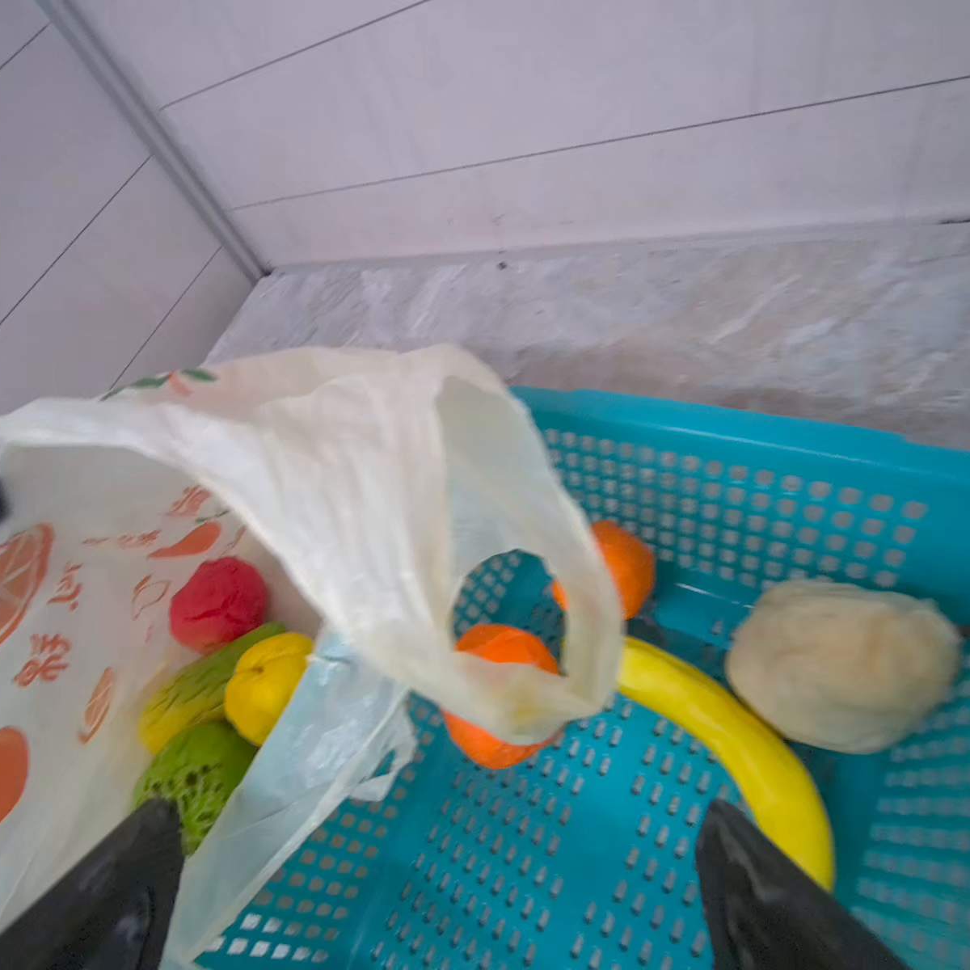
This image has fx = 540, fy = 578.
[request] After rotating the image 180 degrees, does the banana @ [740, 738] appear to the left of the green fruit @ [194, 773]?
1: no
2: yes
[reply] 2: yes
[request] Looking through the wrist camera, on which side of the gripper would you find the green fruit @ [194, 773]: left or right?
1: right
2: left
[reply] 2: left
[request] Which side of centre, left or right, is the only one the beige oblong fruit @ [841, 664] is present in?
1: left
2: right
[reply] 2: right
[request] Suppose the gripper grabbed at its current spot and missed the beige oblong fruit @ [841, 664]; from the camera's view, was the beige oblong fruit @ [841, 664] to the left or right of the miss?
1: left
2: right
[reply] 2: right
